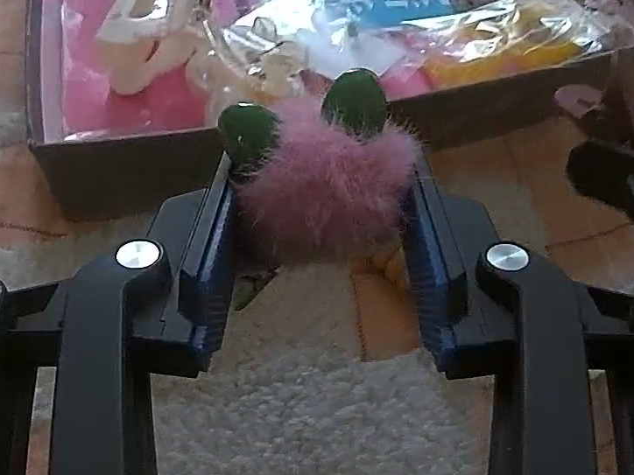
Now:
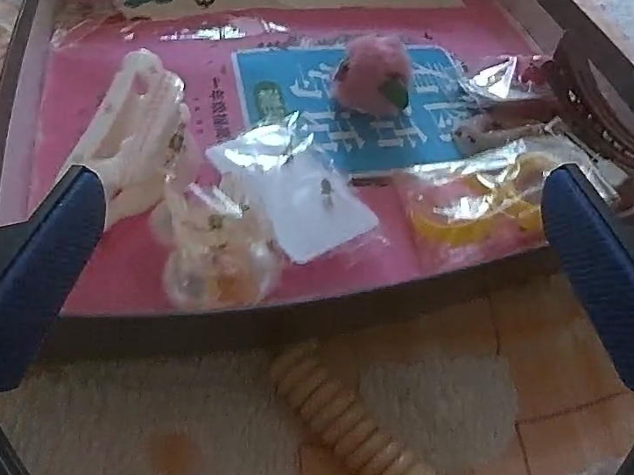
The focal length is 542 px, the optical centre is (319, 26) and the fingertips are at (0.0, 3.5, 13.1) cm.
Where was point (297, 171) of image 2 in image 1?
[322, 20]
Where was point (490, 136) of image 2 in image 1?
out of view
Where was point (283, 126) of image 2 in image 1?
out of view
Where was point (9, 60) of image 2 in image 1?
out of view
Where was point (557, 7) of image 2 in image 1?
out of view
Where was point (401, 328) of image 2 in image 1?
[433, 156]
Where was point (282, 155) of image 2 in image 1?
[305, 10]
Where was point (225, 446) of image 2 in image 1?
[280, 275]
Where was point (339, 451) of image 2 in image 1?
[389, 274]
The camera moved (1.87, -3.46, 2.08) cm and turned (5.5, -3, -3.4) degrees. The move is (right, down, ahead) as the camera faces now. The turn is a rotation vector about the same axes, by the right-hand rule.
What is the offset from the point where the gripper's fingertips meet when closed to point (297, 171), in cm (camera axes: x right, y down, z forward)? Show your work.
Match in image 1: (322, 20)
Lens distortion: small
With the camera's turn undone = (322, 20) rotated by (-5.5, 3, 3.4) degrees = (349, 73)
Parallax in y = 73 - 171 = -98 px
Pixels from centre = 73 - 26 = 47 px
Depth = (focal length * move down - pixels from centre * move ahead) / parallax = (542 * (-3.46) - 47 * 2.08) / (-98) = (-1875.32 - 97.76) / (-98) = -1973.08 / (-98) = 20.1 cm
Right of the camera = (x - centre x) * depth / focal length = (297 - 319) * 20.1 / 542 = -0.8 cm
Down from the camera = (y - centre y) * depth / focal length = (171 - 26) * 20.1 / 542 = 5.4 cm
From the fingertips = (right, down, depth) - fingertips = (-0.8, 5.4, 20.1) - (0.0, 3.5, 13.1) = (-0.8, 1.9, 7.0) cm
Would closing now pinch that exact spot? no
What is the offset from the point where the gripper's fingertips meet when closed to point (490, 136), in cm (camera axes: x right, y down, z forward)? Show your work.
Match in image 1: out of view, so can't triangulate
Depth ≈ 23.4 cm
Right of the camera ≈ 7.8 cm
Down from the camera ≈ 5.0 cm
From the fingertips = (right, down, depth) - fingertips = (7.8, 5.0, 23.4) - (0.0, 3.5, 13.1) = (7.8, 1.5, 10.3) cm
Would closing now pinch that exact spot? no
